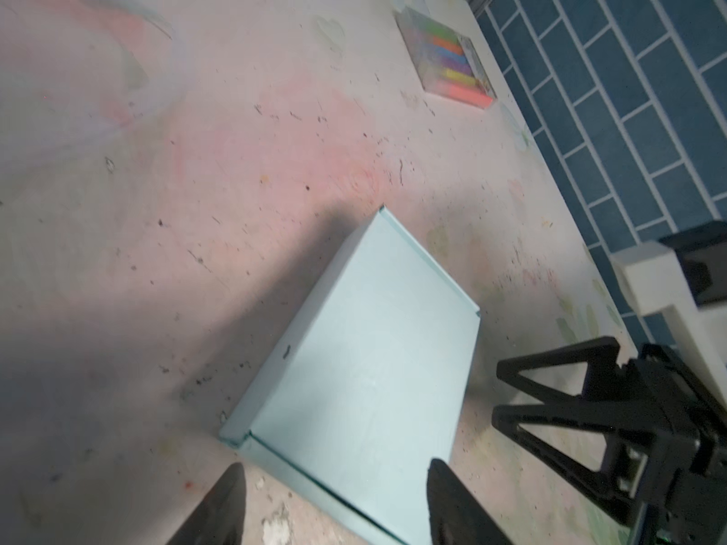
**Question:** I'm checking: point <432, 216> further than 24 centimetres from the camera?
**Answer:** yes

**Question:** Please tell me the depth of point <34, 46> as seen from the camera. Round it. Spell it out.
**Answer:** fifteen centimetres

**Question:** If I'm looking through this camera, how far away is point <390, 388>? Round it. Spell it out.
**Answer:** sixteen centimetres

**Question:** Give me the range from the camera to point <146, 358>. Round it. Spell it out.
**Answer:** thirteen centimetres

**Question:** quick q: point <322, 523> under 40 centimetres from the cam?
**Answer:** yes

**Question:** Which one is more distant from the lens: point <477, 458> or point <152, 449>?
**Answer:** point <477, 458>

**Question:** How much is the distance from point <152, 449> to point <390, 388>? Round it. Spell it out.
**Answer:** eleven centimetres

